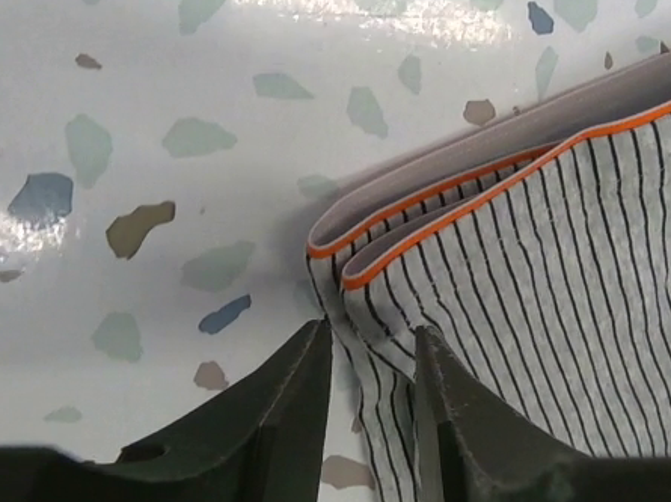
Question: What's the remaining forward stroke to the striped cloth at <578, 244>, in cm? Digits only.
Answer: 4.3

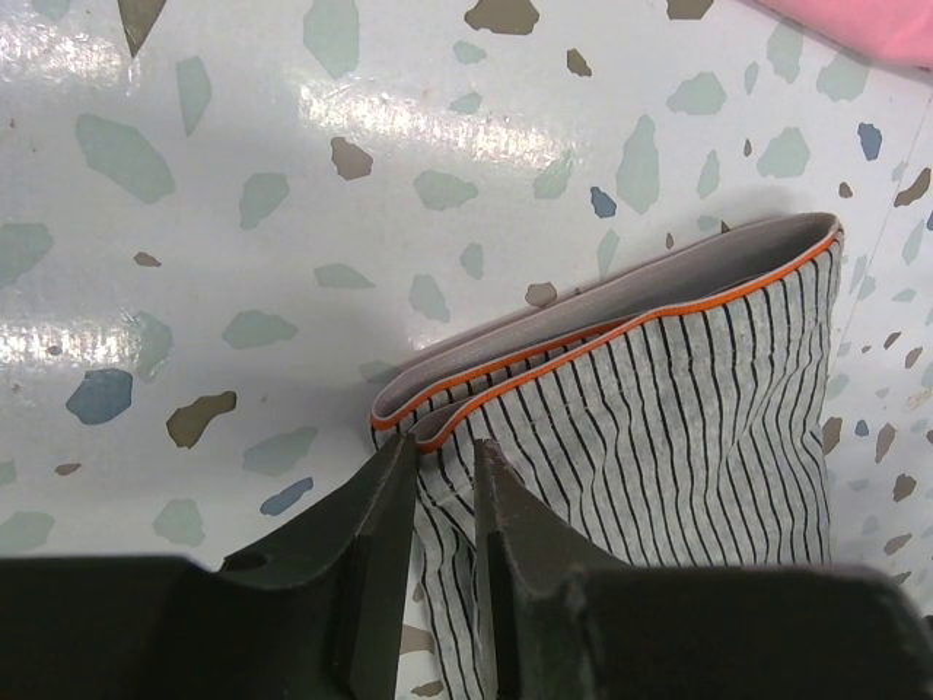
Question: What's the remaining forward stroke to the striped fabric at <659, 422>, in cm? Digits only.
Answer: 2.6

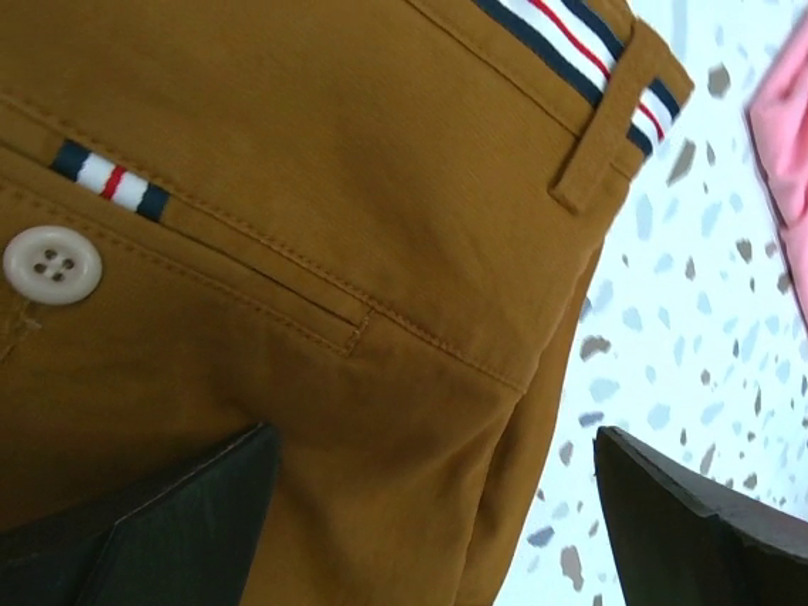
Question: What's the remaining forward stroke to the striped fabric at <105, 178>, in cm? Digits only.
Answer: 2.2

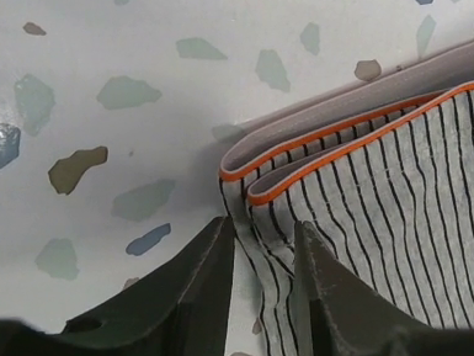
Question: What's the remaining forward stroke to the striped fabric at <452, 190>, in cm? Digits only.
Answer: 3.1

